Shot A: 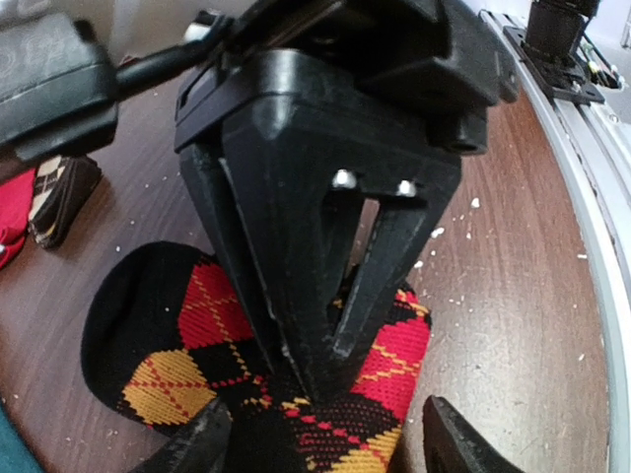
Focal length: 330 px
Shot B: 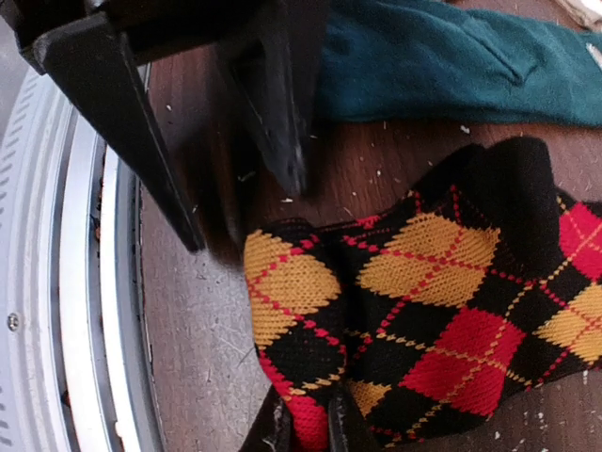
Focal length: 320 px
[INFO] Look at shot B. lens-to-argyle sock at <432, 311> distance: 98 millimetres
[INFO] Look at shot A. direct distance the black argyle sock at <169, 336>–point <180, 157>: 75 millimetres
